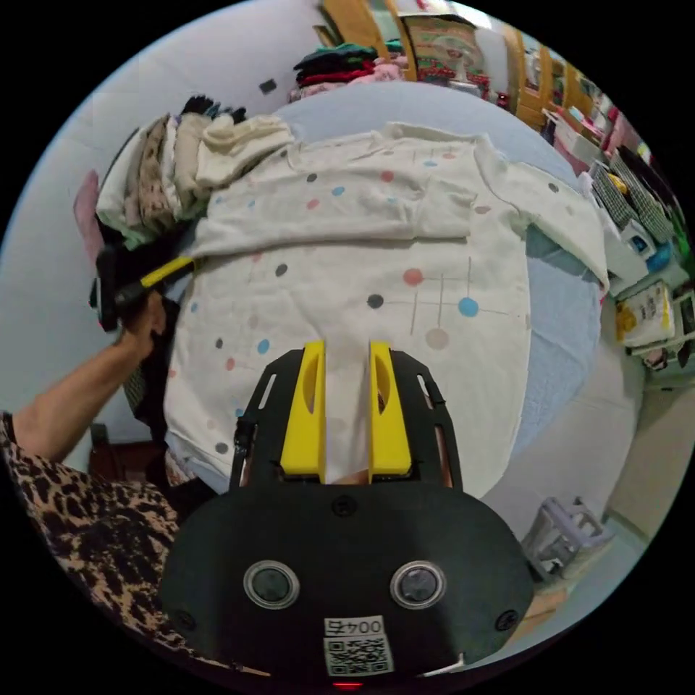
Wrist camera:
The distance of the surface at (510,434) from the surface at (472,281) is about 0.144 metres.
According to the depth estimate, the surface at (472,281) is 0.161 metres from the camera.
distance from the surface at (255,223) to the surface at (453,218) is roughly 0.275 metres
